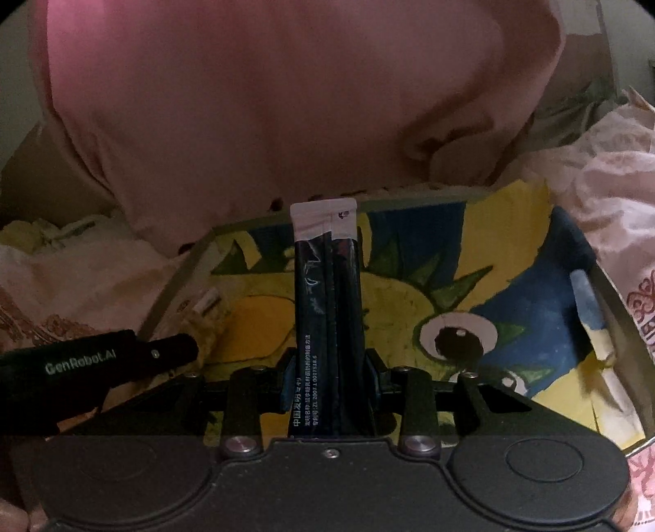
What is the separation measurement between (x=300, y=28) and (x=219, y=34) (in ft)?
0.447

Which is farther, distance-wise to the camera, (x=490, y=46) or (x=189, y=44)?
(x=189, y=44)

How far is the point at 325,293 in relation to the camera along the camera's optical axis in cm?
13.9

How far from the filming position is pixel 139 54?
336mm

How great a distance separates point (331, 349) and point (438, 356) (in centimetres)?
9.3

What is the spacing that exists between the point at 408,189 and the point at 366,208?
18.7 cm

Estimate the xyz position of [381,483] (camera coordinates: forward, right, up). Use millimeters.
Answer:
(46, 9, -36)

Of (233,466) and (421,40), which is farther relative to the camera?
(421,40)

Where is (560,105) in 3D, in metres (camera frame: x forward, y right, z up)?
(0.391, 0.442, 0.341)

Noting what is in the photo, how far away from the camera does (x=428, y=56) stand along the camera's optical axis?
310 mm

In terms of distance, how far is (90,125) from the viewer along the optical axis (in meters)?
0.362

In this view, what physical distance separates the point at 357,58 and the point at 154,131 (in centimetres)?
34.1

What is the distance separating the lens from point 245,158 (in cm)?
46.4

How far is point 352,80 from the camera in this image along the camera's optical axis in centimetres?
35.6

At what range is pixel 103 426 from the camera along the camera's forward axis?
52 millimetres

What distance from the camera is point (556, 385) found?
142mm

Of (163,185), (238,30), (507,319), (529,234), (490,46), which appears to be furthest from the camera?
(163,185)

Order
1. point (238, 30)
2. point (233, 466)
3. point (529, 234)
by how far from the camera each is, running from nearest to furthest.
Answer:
1. point (233, 466)
2. point (529, 234)
3. point (238, 30)

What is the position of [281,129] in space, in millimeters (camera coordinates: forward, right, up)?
(435, -78, 240)

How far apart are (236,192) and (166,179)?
0.126m

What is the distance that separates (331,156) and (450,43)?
26.0 centimetres

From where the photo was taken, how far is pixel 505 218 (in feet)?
0.799

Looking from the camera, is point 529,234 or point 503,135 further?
point 503,135
